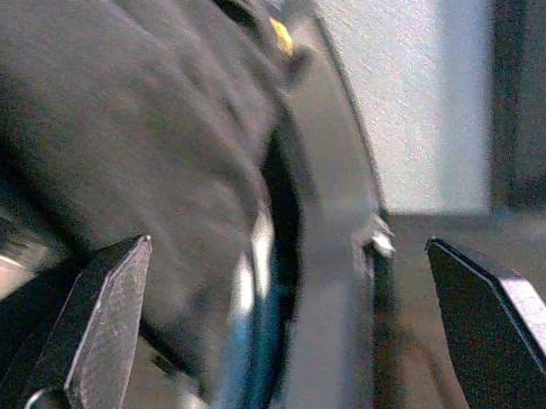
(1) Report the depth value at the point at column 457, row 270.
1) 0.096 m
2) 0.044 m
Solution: 1
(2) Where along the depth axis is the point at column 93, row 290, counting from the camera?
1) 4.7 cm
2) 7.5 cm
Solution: 2
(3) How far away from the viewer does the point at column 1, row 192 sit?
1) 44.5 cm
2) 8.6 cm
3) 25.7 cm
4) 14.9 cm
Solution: 2
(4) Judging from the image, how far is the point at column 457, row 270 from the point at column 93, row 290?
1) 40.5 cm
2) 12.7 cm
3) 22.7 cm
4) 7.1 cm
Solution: 4
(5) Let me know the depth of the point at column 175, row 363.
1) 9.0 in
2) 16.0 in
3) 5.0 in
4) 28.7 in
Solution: 3
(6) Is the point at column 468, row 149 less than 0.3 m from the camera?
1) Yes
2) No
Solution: 2
